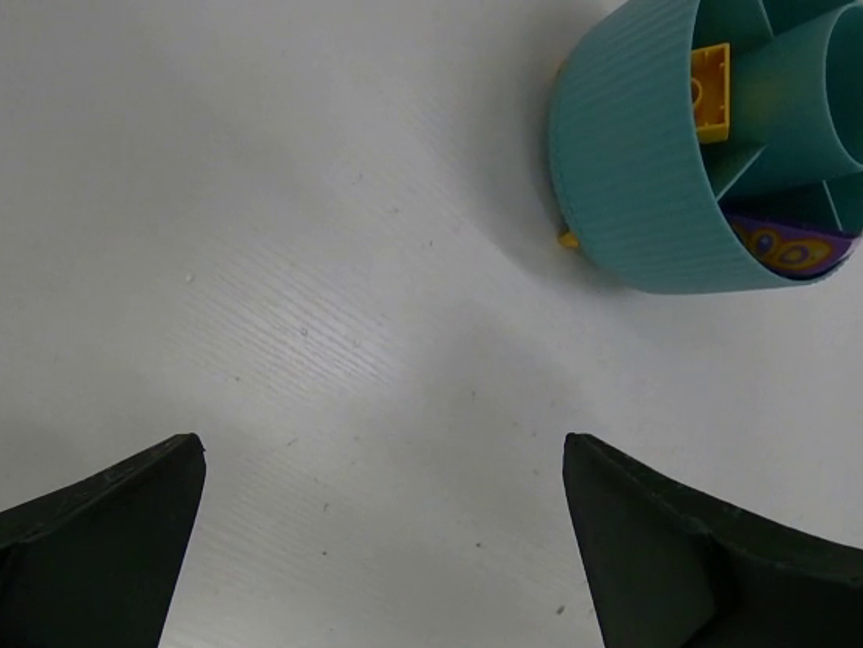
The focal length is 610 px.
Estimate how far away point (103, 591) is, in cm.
10.3
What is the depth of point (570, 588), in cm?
33.1
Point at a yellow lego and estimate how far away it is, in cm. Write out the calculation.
Position in the image: (710, 61)
Edges: (711, 47), (711, 141)
Span in pixels = 141 - 47 = 94 px
Real span ≈ 3.5 cm
Distance from the camera = focal length · real span / span in pixels = 610 · 3.5 / 94 = 22.7 cm
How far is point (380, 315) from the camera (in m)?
0.268
